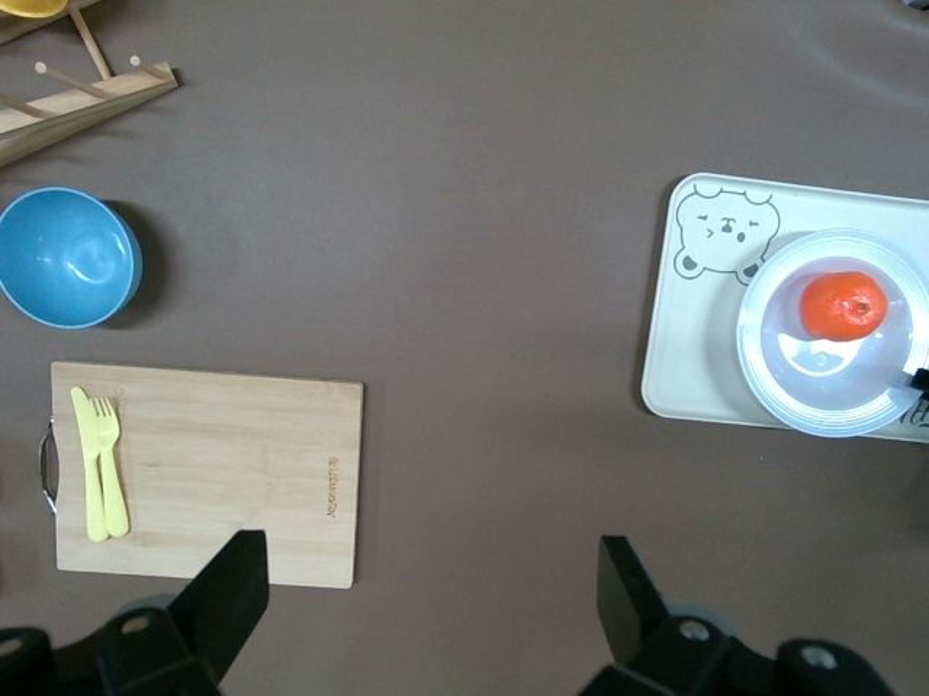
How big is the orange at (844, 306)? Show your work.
Actual size ≈ 7.2 cm
Endpoints: (844, 271), (844, 341)
Size in the image = 341 − 271 = 70 px
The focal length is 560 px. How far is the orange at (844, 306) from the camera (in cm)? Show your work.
Depth = focal length × actual size / size in the image = 560 × 7.2 / 70 = 57.6 cm
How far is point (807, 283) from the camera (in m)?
0.604
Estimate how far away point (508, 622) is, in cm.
66.4
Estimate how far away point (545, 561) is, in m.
0.654
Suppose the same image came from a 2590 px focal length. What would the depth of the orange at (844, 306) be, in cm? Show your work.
Depth = focal length × actual size / size in the image = 2590 × 7.2 / 70 = 266.4 cm
